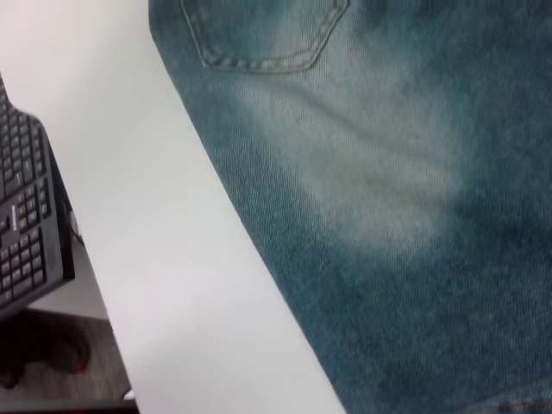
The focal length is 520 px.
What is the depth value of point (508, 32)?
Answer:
~241 millimetres
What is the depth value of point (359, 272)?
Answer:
~246 millimetres
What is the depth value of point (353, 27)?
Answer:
~283 millimetres
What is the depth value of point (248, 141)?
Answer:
~294 millimetres
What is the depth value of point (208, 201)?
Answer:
~301 millimetres
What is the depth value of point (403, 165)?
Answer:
~247 millimetres
